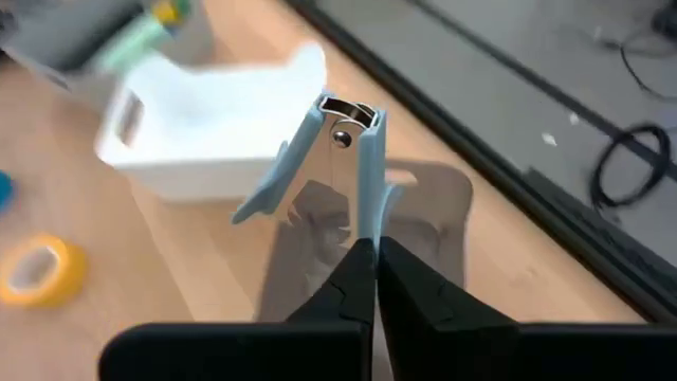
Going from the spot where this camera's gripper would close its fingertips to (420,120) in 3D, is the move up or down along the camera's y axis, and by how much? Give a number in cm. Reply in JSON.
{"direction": "up", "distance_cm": 10.0}

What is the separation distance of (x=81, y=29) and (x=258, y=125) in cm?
26.4

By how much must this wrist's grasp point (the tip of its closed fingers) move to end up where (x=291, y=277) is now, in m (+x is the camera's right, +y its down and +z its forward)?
(-0.054, 0.058, 0.197)

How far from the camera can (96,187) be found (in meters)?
0.364

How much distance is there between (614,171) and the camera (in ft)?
4.185

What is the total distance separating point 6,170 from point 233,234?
28.3cm

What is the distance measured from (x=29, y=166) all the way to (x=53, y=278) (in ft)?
0.565

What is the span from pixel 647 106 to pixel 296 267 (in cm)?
180.2

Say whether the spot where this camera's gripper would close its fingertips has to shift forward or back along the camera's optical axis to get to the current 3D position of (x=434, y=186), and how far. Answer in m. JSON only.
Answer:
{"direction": "forward", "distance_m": 0.167}

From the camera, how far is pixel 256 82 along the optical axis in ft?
1.212

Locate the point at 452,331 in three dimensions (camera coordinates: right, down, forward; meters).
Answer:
(0.017, 0.021, 0.052)

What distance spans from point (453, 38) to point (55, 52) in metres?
1.699

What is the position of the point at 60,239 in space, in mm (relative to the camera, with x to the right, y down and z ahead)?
(-256, 43, 310)

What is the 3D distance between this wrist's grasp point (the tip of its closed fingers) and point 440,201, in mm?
194

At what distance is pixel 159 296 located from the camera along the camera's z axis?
0.304 meters

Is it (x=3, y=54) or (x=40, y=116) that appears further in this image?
(x=3, y=54)

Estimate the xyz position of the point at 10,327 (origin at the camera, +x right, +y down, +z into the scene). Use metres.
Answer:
(-0.289, 0.118, 0.297)

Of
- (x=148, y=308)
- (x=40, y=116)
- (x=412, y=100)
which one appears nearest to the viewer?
(x=148, y=308)

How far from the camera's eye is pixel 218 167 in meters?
0.288

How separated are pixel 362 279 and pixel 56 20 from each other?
1.703 feet

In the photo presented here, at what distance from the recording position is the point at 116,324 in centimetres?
29.4

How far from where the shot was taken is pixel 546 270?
0.297m

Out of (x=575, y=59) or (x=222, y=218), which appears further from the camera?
(x=575, y=59)

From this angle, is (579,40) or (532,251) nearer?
(532,251)

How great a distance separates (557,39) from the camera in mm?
1666

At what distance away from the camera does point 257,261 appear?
1.036 feet

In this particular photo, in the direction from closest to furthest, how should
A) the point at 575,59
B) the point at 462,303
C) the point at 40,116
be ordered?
the point at 462,303, the point at 40,116, the point at 575,59
